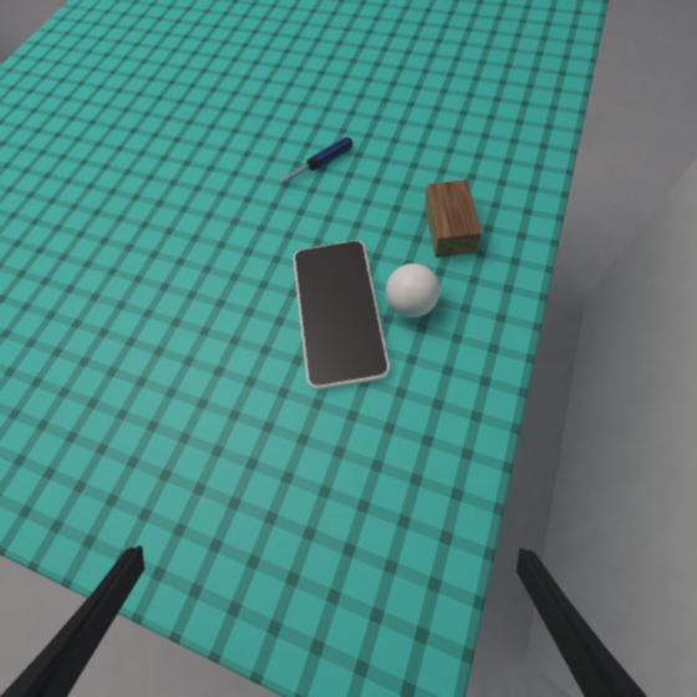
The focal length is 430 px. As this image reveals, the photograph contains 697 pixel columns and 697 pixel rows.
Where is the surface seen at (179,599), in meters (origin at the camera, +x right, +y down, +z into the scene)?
(-0.128, 0.191, 0.323)

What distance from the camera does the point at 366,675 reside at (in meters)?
0.29

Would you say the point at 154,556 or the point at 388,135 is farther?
the point at 388,135

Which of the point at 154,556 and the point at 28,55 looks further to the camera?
the point at 28,55

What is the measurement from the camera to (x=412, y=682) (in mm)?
290

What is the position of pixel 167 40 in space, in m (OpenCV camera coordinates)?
(-0.272, -0.463, 0.640)

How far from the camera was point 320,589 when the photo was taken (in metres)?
0.32

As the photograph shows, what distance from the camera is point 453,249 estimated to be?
424 millimetres

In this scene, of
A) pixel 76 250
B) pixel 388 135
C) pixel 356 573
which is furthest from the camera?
pixel 388 135

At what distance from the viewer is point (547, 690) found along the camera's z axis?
1025mm

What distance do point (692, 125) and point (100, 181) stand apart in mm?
2233

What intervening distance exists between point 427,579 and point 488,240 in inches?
12.59

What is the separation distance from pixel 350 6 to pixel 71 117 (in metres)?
0.43

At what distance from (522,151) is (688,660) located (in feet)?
2.19

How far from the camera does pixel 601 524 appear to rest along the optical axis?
0.87 m

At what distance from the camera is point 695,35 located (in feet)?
6.51

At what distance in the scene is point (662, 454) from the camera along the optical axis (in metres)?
0.73

